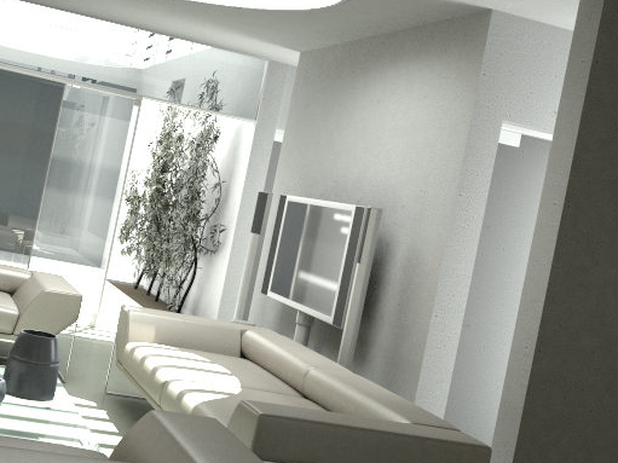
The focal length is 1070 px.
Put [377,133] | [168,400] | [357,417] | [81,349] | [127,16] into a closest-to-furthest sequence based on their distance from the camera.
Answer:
[357,417]
[168,400]
[377,133]
[81,349]
[127,16]

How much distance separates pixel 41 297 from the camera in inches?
260

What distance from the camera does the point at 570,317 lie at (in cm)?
528

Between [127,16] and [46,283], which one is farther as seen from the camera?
[127,16]

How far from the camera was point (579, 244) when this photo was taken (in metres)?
5.26

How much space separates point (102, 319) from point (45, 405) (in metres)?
5.03

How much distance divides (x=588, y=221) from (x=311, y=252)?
2.54 m

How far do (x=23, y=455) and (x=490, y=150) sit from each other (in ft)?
13.3

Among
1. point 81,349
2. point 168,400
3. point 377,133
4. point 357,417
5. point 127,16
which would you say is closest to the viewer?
point 357,417

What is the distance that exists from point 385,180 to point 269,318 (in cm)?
203

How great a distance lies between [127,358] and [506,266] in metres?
2.30

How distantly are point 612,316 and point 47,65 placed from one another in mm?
5650

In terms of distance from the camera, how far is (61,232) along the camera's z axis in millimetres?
9295

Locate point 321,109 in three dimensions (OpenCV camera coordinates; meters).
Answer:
(0.09, -0.96, 8.41)

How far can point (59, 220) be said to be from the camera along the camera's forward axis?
9.28m

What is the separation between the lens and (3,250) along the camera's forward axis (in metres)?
9.13

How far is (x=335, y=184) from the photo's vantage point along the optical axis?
7.85m

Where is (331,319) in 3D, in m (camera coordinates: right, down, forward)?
(0.14, 0.56, 6.90)

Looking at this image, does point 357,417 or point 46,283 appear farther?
point 46,283

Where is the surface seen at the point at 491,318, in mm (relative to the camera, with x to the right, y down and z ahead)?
(1075, 513, 6529)

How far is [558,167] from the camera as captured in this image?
5307 millimetres

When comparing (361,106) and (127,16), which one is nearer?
(361,106)

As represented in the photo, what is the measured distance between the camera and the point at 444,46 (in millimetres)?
6646
